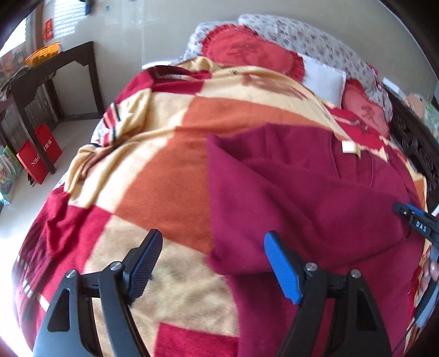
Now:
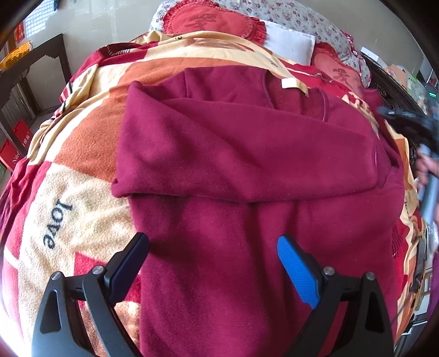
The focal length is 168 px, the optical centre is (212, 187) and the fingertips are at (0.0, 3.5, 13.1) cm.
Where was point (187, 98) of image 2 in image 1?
[268, 160]
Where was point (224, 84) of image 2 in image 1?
[300, 147]
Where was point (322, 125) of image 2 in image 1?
[371, 191]
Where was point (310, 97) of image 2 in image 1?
[362, 161]
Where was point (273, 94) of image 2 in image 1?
[337, 159]
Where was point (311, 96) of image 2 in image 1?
[362, 159]
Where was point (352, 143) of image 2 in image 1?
[388, 206]
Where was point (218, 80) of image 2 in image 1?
[295, 142]
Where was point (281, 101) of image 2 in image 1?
[342, 167]
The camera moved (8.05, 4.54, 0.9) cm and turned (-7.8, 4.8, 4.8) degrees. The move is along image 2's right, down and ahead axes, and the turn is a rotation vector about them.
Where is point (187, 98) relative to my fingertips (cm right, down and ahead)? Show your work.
Same point in image 1: (268, 160)
Lens distortion: too large to triangulate
Depth ≈ 18.5 cm
Right of the camera ≈ -3.1 cm
Down from the camera ≈ -11.0 cm
From the fingertips = (right, down, depth) − fingertips = (-3.1, -11.0, 18.5) − (0.0, 3.5, 13.1) = (-3.1, -14.5, 5.4) cm
Between the fingers? no
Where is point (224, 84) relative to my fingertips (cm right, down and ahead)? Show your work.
Same point in image 1: (300, 147)
Lens distortion: too large to triangulate
Depth ≈ 19.0 cm
Right of the camera ≈ 1.7 cm
Down from the camera ≈ -13.4 cm
From the fingertips = (right, down, depth) − fingertips = (1.7, -13.4, 19.0) − (0.0, 3.5, 13.1) = (1.7, -16.9, 5.9) cm
Between the fingers? no
